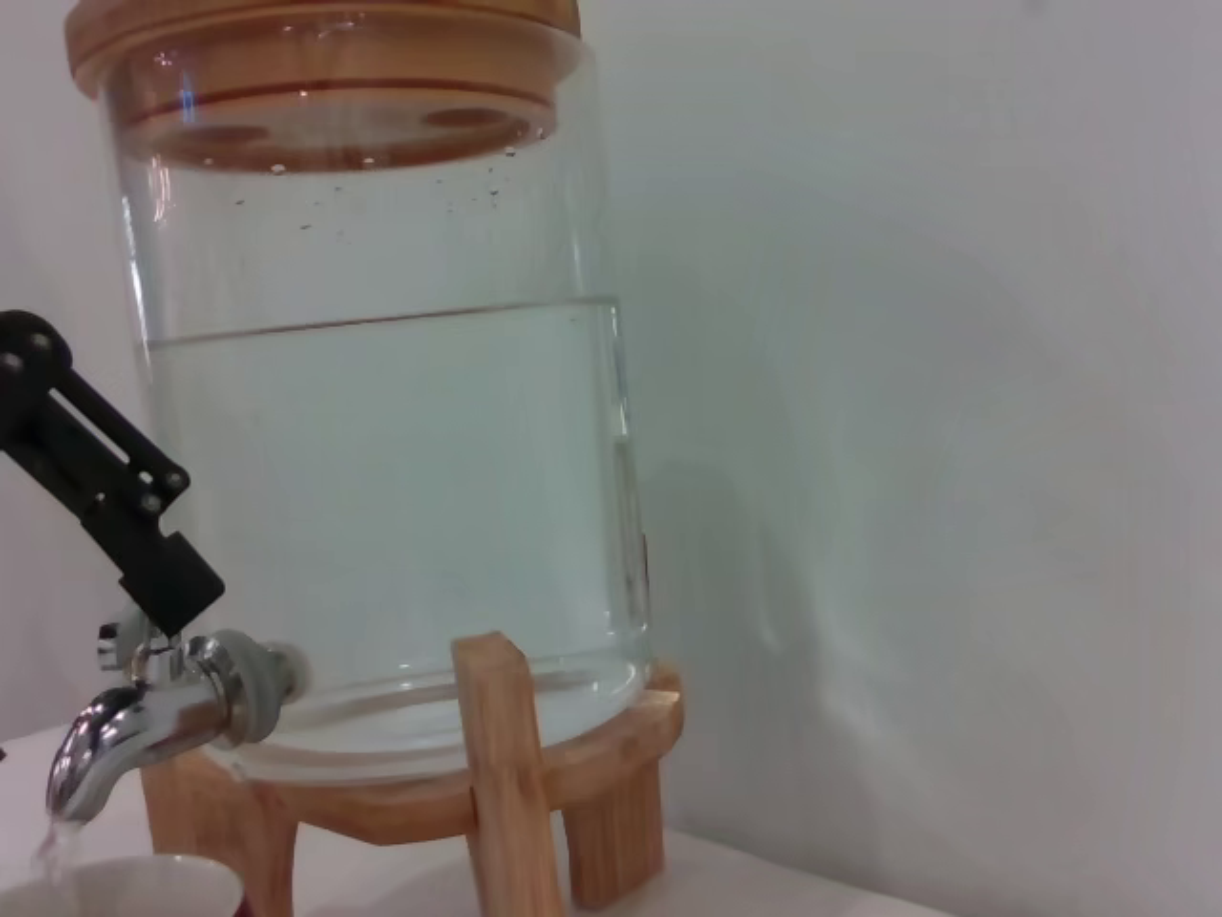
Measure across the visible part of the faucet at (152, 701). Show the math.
Real size ≈ 3.9 cm
Edges: (116, 624), (177, 754)
Size in pixels = √((177 − 116)² + (754 − 624)²) = 144 px
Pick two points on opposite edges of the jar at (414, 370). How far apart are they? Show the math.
Real size ≈ 13.8 cm
Edges: (150, 399), (619, 348)
Size in pixels = √((619 − 150)² + (399 − 348)²) = 472 px
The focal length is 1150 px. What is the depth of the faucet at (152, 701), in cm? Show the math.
Depth = focal length × real size ÷ size in pixels = 1150 × 3.9 ÷ 144 = 31.1 cm
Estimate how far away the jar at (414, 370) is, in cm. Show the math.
Depth = focal length × real size ÷ size in pixels = 1150 × 13.8 ÷ 472 = 33.6 cm
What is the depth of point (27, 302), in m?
0.893
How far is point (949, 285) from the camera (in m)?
0.394
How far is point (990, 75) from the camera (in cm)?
37.4
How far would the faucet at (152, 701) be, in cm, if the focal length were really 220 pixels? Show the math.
Depth = focal length × real size ÷ size in pixels = 220 × 3.9 ÷ 144 = 6.0 cm
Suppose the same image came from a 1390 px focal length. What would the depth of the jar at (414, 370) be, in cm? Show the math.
Depth = focal length × real size ÷ size in pixels = 1390 × 13.8 ÷ 472 = 40.6 cm
